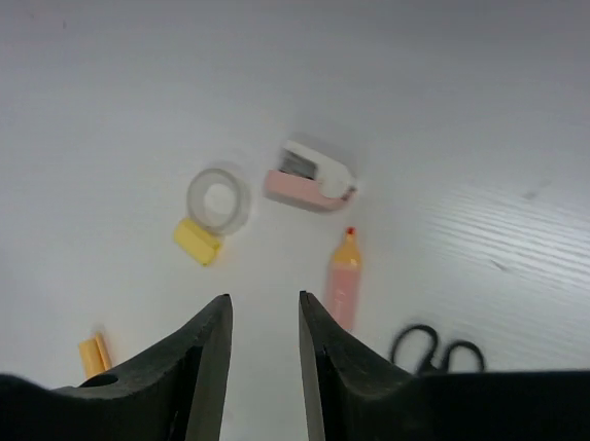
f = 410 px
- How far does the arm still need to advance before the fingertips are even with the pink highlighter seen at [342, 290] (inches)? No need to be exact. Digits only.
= 3
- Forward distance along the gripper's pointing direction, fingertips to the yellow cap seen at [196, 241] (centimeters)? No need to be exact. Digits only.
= 13
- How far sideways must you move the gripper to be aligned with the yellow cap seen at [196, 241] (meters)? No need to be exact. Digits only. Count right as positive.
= -0.06
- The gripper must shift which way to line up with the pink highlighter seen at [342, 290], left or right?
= right
